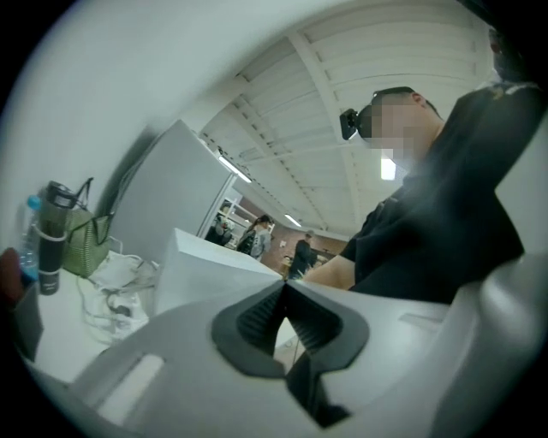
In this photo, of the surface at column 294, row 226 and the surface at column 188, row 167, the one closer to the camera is the surface at column 188, row 167.
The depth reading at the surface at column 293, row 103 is 1.5 metres.
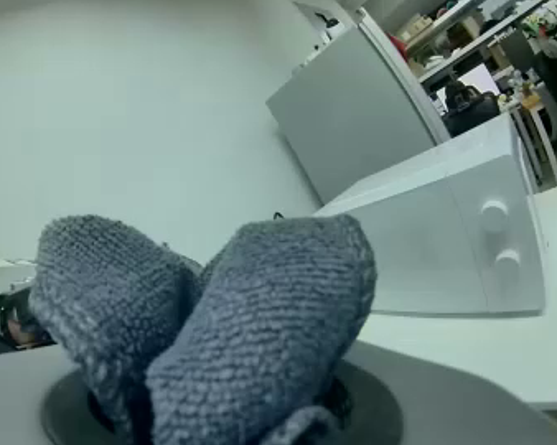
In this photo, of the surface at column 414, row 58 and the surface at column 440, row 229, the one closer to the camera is the surface at column 440, row 229.
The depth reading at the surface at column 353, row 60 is 0.8 metres.
